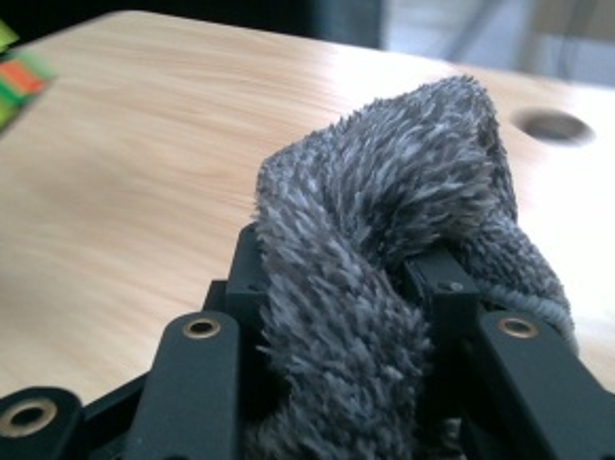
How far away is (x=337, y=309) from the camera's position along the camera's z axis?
0.069m

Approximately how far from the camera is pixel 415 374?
0.231 ft

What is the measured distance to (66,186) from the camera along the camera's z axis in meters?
0.303

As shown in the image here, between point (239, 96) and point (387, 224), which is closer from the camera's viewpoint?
point (387, 224)

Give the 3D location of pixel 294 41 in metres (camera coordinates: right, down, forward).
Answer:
(-0.014, -0.203, 0.490)

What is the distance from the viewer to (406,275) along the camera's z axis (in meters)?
0.083

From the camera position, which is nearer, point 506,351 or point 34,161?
point 506,351

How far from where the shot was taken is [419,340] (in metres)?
0.072

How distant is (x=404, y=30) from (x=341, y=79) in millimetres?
2045

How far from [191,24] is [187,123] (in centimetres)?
26.0

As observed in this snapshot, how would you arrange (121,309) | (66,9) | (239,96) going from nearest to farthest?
(121,309), (239,96), (66,9)

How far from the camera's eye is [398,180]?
0.271 ft

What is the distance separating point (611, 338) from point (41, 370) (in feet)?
0.817

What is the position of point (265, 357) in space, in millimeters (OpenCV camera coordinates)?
(-7, 20, 73)

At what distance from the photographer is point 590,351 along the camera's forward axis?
19.7cm

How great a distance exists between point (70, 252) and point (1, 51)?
0.119 m

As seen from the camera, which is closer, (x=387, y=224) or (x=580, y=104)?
(x=387, y=224)

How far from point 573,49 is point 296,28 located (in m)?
0.801

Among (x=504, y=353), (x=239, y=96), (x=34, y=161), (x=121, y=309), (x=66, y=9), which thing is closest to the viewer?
(x=504, y=353)

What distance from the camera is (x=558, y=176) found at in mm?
291

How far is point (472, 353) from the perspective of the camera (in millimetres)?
71

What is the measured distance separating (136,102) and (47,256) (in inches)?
7.54

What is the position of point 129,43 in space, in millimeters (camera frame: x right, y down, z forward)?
(-202, -212, 512)
